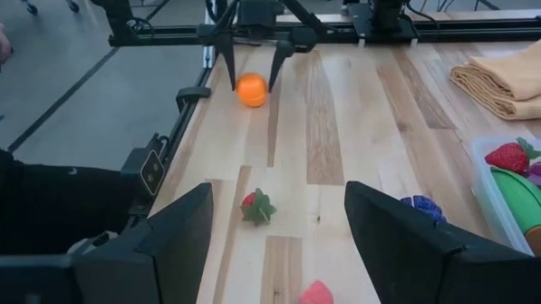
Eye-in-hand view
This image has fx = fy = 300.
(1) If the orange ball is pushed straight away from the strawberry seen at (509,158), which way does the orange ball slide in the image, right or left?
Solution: left
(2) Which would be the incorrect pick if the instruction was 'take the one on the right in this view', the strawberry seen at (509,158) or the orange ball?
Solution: the orange ball
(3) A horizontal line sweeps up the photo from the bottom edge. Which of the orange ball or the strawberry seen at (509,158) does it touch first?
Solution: the strawberry
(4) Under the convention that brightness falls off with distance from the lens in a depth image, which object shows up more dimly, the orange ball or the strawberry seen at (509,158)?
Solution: the orange ball
